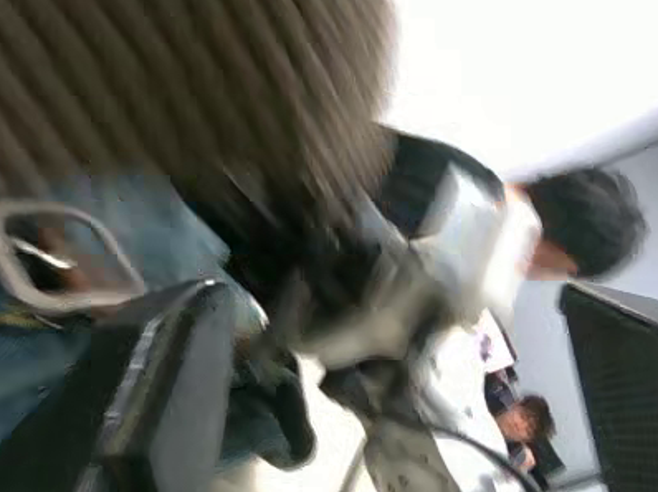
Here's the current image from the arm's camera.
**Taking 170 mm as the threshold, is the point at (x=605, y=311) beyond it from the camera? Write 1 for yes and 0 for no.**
0

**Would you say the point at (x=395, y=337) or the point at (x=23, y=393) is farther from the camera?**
point at (x=395, y=337)

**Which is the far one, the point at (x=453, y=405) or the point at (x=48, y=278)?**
point at (x=453, y=405)

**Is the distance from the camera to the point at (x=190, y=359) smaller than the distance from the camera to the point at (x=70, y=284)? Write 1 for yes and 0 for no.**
1

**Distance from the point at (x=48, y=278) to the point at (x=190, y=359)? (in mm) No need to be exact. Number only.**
167

